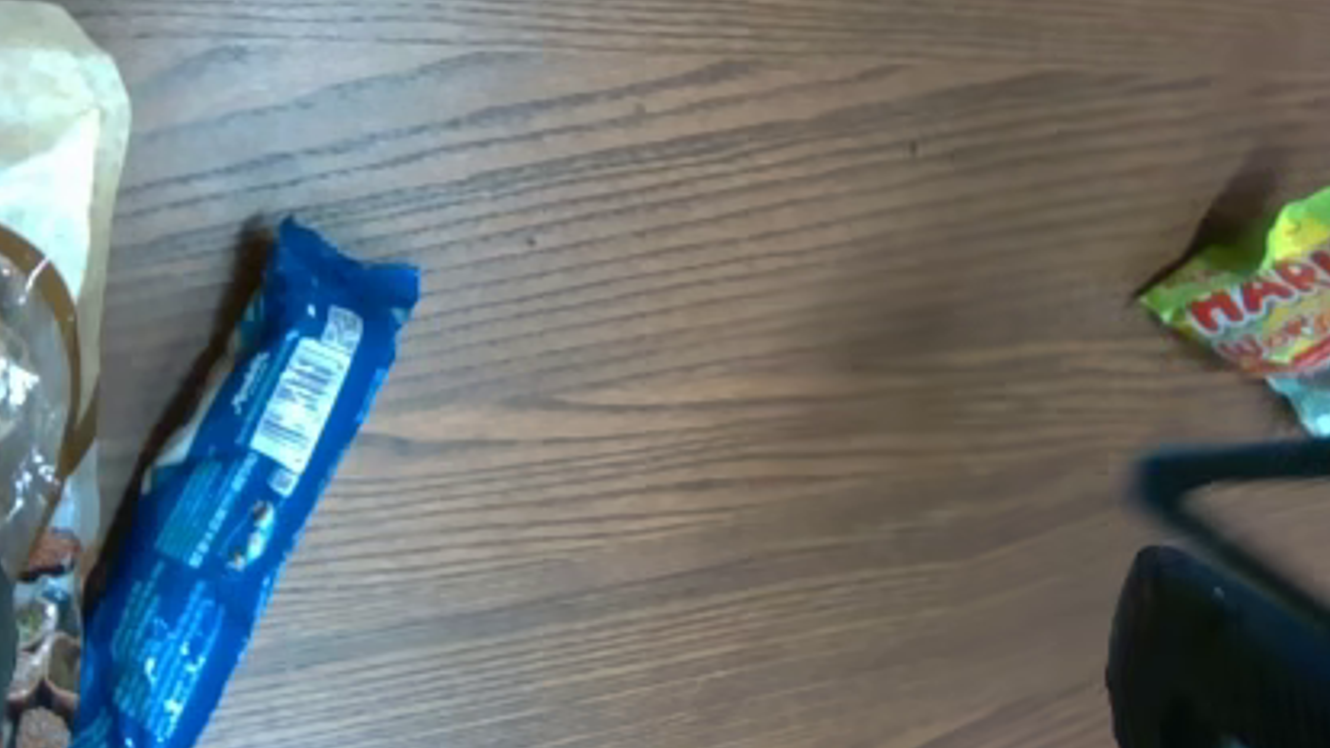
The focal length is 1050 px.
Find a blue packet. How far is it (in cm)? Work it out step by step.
Position in the image: (239, 473)
Opposite edges: (143, 495), (280, 565)
Span in pixels = sqrt((280 - 143)^2 + (565 - 495)^2) = 154 px
Actual span ≈ 4.3 cm
Depth = focal length * actual span / span in pixels = 1050 * 4.3 / 154 = 29.3 cm
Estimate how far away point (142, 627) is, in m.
0.286
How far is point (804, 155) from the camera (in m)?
0.405
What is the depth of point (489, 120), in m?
0.354
